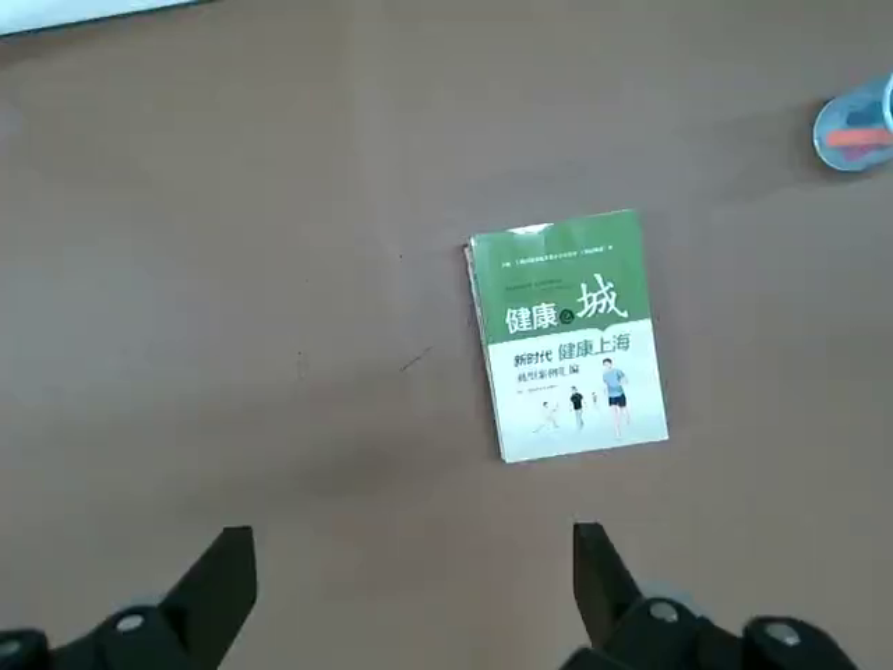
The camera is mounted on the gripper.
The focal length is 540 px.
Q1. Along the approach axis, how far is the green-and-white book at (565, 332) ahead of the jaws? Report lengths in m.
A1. 0.407 m in the pointing direction.

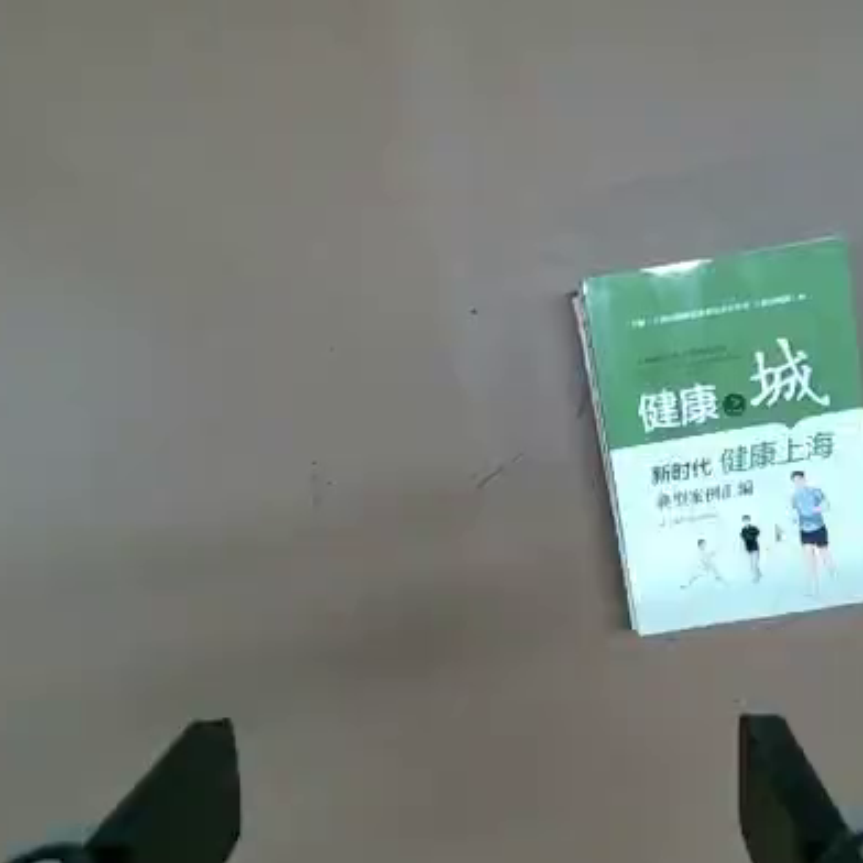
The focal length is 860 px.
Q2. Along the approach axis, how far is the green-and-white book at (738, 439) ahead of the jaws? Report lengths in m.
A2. 0.408 m in the pointing direction.

